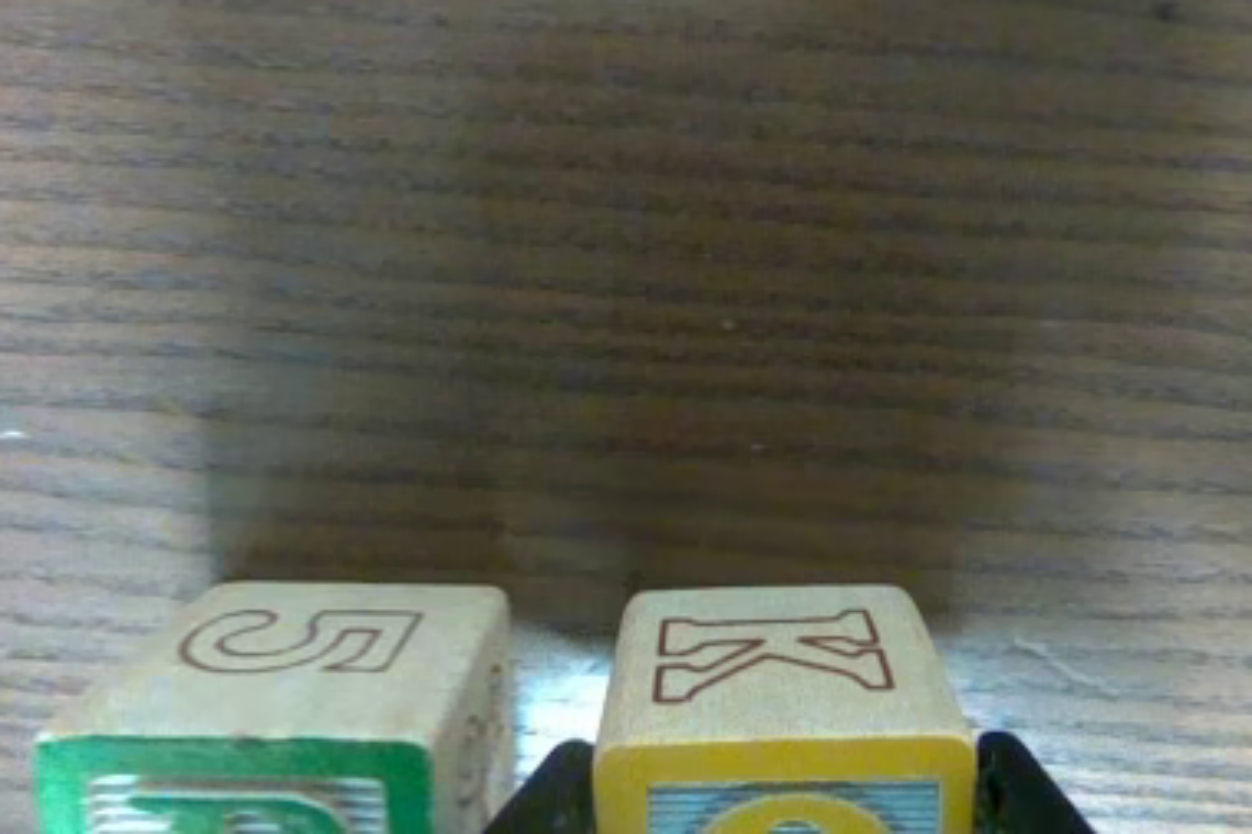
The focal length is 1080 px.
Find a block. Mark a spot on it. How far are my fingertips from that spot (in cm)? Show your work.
Where the fingertips would meet: pixel (748, 806), depth ≈ 9.5 cm
Block: pixel (785, 776), depth ≈ 8.0 cm
Ahead = object depth - fingertip depth = 8.0 - 9.5 = -1.5 cm
Right of the fingertips ≈ 0.3 cm
Down from the fingertips ≈ -0.7 cm
Total distance = √(ahead² + right² + down²) = √((-1.5)² + 0.3² + (-0.7)²) = 1.7 cm
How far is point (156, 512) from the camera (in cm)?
10.6
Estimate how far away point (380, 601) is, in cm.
10.3
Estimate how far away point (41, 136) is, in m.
0.097
